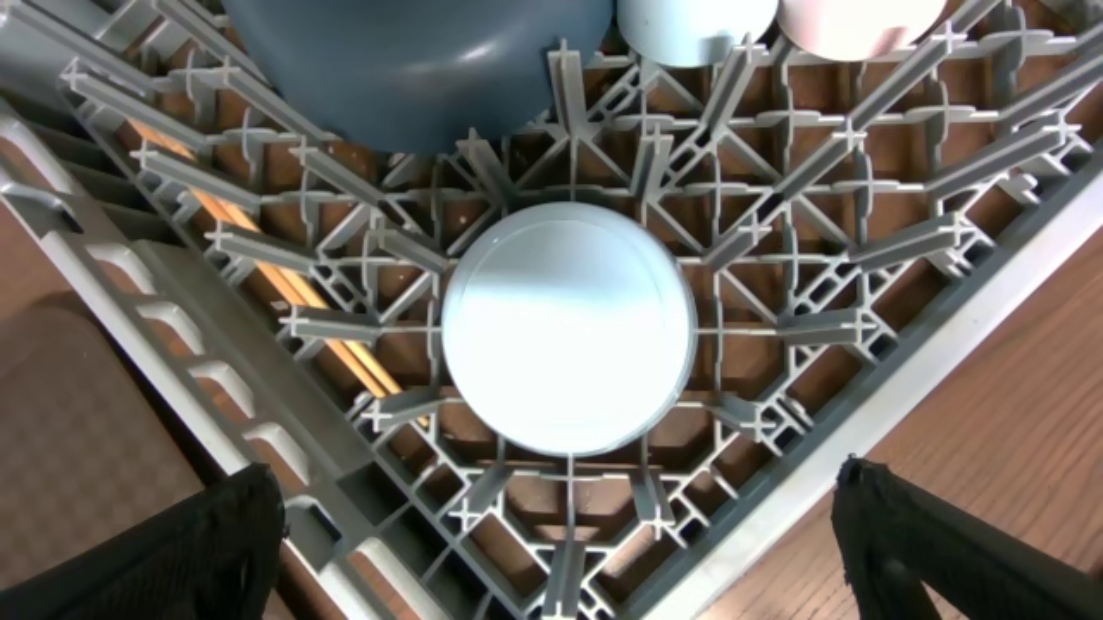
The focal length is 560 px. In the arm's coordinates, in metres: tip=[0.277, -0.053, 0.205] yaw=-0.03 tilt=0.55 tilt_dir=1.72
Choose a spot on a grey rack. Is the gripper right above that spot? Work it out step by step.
Grey rack: at (109, 216)
Where the gripper would land: (583, 432)
Gap right in the image ~ -0.247 m
Gap up in the image ~ 0.103 m
Image right, in the arm's axes = (cos(yaw), sin(yaw)) = (cos(-0.03), sin(-0.03)) = (1.000, -0.030)
Image up, in the arm's axes = (-sin(yaw), cos(yaw)) = (0.030, 1.000)
Move = gap right * image right + gap up * image up = -0.247 * (1.000, -0.030) + 0.103 * (0.030, 1.000) = (-0.244, 0.110) m
Target = tip + move = (0.277, -0.053) + (-0.244, 0.110) = (0.033, 0.057) m
Distance to move = sqrt((-0.244)**2 + 0.110**2) = 0.268 m
Lined up (within 0.02 m)? 0.268 >= 0.02, so no
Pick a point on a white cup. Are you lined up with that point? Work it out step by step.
White cup: at (683, 33)
Where the gripper would land: (583, 432)
Gap right in the image ~ 0.044 m
Gap up in the image ~ 0.173 m
Image right, in the arm's axes = (cos(yaw), sin(yaw)) = (cos(-0.03), sin(-0.03)) = (1.000, -0.030)
Image up, in the arm's axes = (-sin(yaw), cos(yaw)) = (0.030, 1.000)
Move = gap right * image right + gap up * image up = 0.044 * (1.000, -0.030) + 0.173 * (0.030, 1.000) = (0.049, 0.172) m
Target = tip + move = (0.277, -0.053) + (0.049, 0.172) = (0.326, 0.119) m
Distance to move = sqrt(0.049**2 + 0.172**2) = 0.179 m
Lined up (within 0.02 m)? 0.179 >= 0.02, so no
